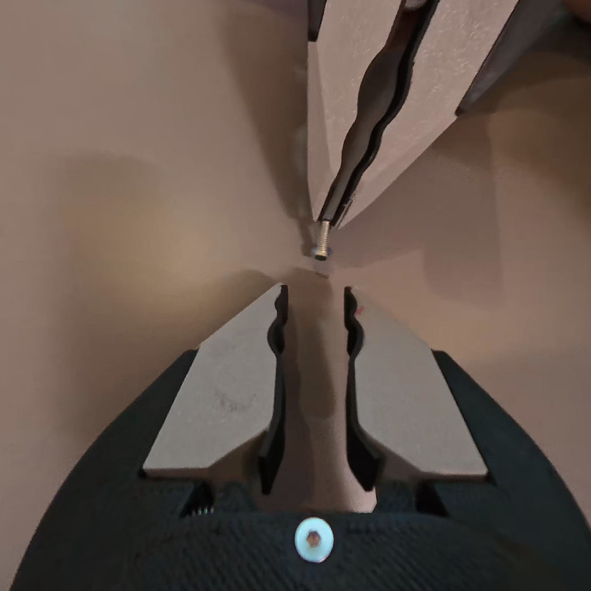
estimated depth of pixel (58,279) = 15.9cm
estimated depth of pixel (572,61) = 23.9cm
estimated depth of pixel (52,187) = 17.1cm
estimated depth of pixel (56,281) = 15.9cm
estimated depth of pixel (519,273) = 18.5cm
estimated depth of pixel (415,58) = 11.9cm
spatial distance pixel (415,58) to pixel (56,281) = 17.8cm
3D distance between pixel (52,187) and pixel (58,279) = 4.8cm
